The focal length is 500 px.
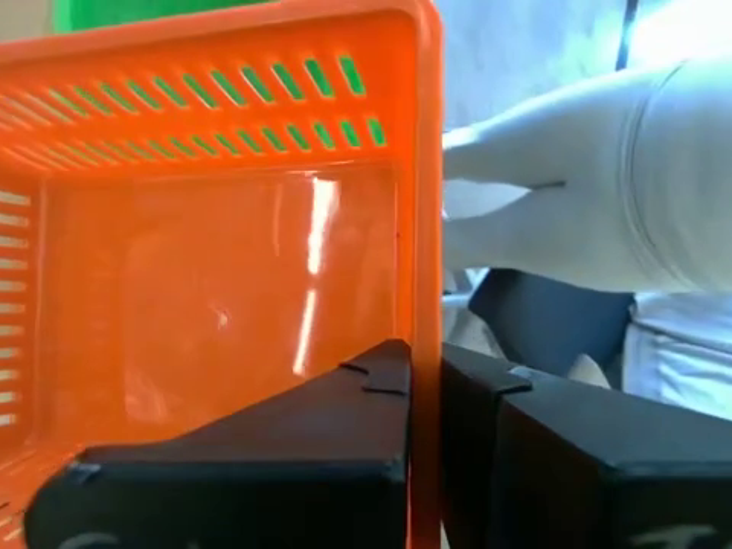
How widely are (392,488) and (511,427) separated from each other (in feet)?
0.093

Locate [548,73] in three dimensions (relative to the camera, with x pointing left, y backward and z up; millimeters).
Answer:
(-667, -1817, 736)

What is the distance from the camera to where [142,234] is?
8.39 inches

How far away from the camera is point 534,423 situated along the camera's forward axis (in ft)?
0.170

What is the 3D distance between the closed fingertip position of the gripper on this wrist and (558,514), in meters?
0.067

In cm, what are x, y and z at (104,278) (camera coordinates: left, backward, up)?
(11.6, -21.5, -0.2)

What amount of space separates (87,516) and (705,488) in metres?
0.045

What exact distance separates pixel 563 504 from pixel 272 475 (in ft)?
0.084

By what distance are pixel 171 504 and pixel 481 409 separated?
47 mm

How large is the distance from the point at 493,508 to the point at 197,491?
35mm

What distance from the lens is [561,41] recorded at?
1.826 metres

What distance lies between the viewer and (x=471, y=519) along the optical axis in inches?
2.44

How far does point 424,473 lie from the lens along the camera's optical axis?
87 millimetres

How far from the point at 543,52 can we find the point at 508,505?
2.052m

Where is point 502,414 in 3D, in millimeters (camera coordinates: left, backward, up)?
(-17, -60, -17)

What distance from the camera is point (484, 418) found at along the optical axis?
0.069 m

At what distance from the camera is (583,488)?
3.9 cm

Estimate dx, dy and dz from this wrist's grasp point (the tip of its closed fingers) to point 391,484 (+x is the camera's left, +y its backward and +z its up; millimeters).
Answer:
(6, 75, 5)

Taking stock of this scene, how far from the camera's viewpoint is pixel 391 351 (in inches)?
3.73

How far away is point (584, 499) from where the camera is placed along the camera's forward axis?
39mm
